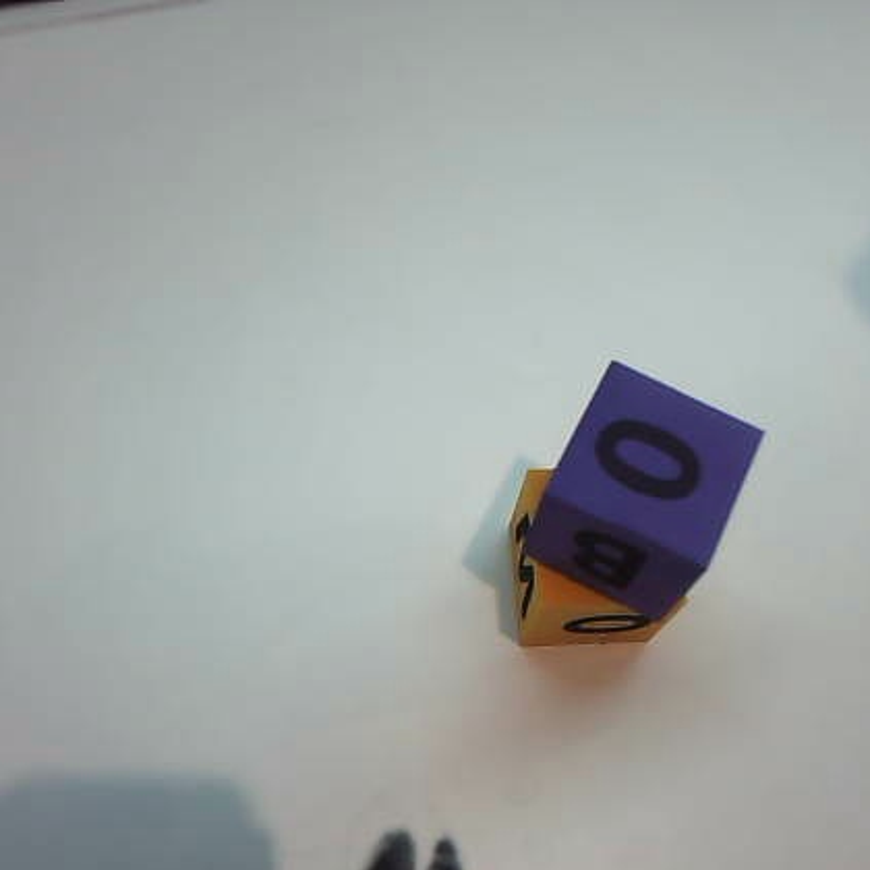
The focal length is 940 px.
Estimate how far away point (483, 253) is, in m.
0.42
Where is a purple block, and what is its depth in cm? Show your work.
Location: (653, 467)
Edge pixels: (597, 589), (689, 396)
Span in pixels = √((689 − 597)² + (589 − 396)²) = 214 px
Real span ≈ 6.8 cm
Distance from the camera = focal length × real span / span in pixels = 940 × 6.8 / 214 = 29.9 cm
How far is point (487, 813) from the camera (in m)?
0.33
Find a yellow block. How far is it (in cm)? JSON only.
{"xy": [562, 612], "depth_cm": 31.5}
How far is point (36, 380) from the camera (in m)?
0.37
